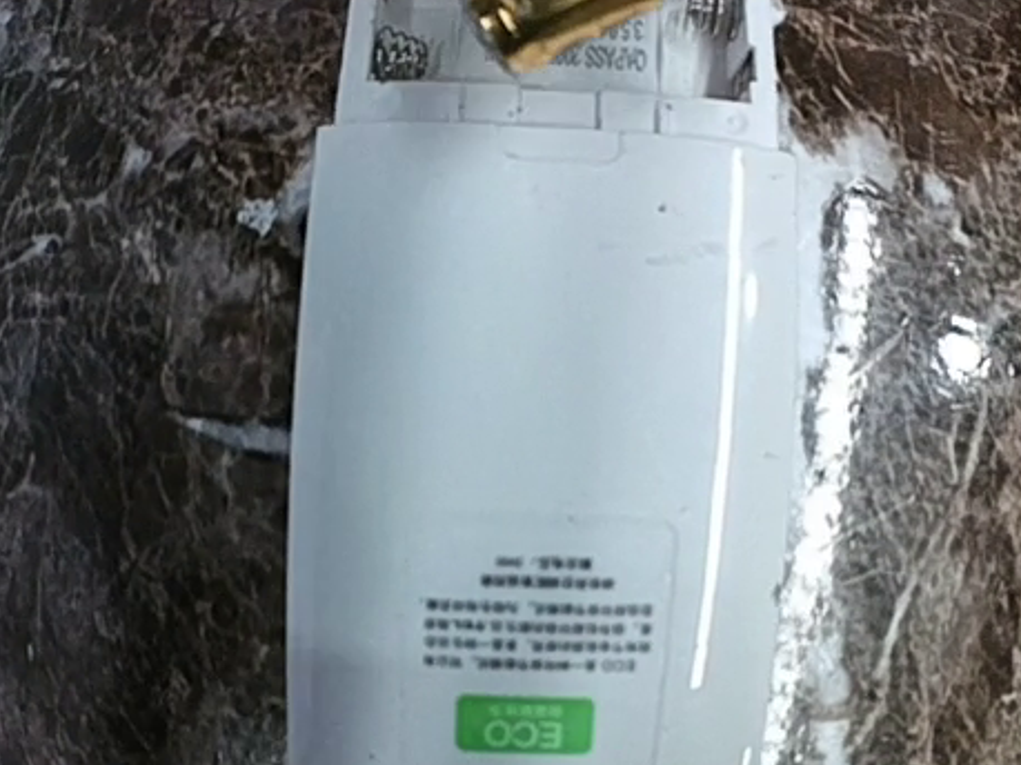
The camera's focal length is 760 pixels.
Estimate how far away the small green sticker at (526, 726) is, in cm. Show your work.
Actual size ≈ 1.5 cm
Endpoints: (456, 724), (592, 728)
Size in pixels = sqrt((592 - 456)^2 + (728 - 724)^2) = 136 px
Depth = focal length * actual size / size in pixels = 760 * 1.5 / 136 = 8.4 cm
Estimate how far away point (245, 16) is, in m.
0.10
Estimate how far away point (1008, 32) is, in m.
0.10
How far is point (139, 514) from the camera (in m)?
0.10
